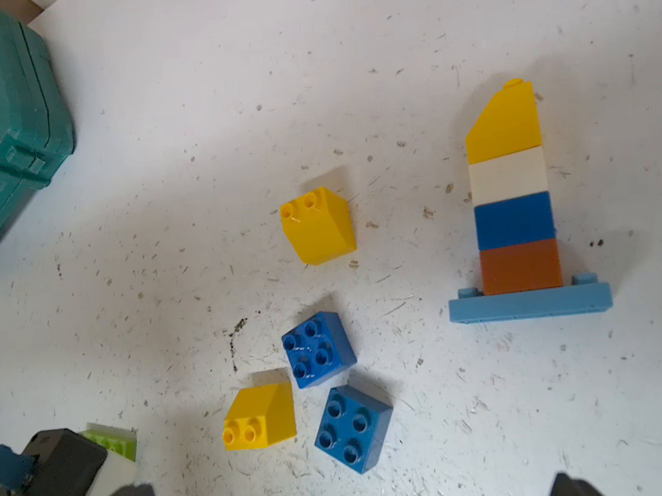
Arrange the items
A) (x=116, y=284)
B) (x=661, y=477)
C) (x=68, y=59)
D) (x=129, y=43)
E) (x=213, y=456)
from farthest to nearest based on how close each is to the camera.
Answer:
(x=68, y=59), (x=129, y=43), (x=116, y=284), (x=213, y=456), (x=661, y=477)

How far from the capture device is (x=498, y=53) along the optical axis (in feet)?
0.76

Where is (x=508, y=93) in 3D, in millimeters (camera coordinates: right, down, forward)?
(82, -66, 191)

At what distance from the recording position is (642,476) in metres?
0.16

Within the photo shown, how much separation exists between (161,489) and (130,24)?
0.39 metres

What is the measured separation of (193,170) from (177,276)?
8.0 cm

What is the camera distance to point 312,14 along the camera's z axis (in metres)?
0.30

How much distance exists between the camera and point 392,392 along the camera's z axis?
223mm

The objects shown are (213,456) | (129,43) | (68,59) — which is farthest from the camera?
(68,59)

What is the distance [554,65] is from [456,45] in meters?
0.06

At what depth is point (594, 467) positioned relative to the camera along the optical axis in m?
0.17

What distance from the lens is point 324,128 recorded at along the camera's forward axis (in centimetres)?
28.1

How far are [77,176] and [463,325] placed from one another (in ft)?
1.29

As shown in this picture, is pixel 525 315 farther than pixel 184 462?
No

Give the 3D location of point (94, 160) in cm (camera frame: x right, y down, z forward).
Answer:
(-22.7, -7.7, 40.7)

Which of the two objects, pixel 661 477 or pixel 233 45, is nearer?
pixel 661 477

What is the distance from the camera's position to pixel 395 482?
0.699 ft

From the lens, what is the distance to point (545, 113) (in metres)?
0.21

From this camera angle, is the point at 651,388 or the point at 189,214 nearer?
the point at 651,388

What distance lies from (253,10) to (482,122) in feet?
0.74

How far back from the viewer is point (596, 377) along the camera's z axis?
17.9cm

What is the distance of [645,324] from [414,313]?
0.11 metres

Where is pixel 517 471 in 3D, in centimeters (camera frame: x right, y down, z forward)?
(9.0, 10.1, 18.7)
